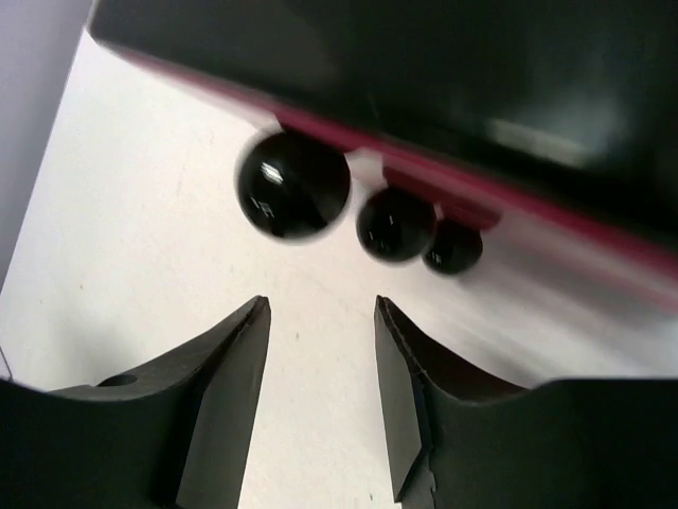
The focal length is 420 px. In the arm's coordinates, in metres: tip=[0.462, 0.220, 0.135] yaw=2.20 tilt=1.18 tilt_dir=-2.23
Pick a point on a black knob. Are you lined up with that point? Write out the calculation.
Black knob: pixel (292, 179)
Where the gripper would land if lowered straight down: (439, 323)
Offset right in the picture ≈ 0.027 m (measured in the arm's xy plane; from this camera angle, the point appears left of the landing spot)
Offset up in the picture ≈ 0.026 m
Picture right, in the arm's axes = (cos(yaw), sin(yaw)) = (cos(2.20), sin(2.20)) = (-0.589, 0.808)
Picture up, in the arm's axes = (-sin(yaw), cos(yaw)) = (-0.808, -0.589)
Move = offset right · picture right + offset up · picture up = 0.027 · (-0.589, 0.808) + 0.026 · (-0.808, -0.589) = (-0.037, 0.007) m
New position = tip + move = (0.462, 0.220) + (-0.037, 0.007) = (0.425, 0.227) m
Distance to move = √((-0.037)² + 0.007²) = 0.038 m
Lined up (within 0.02 m)? 0.038 ≥ 0.02, so no
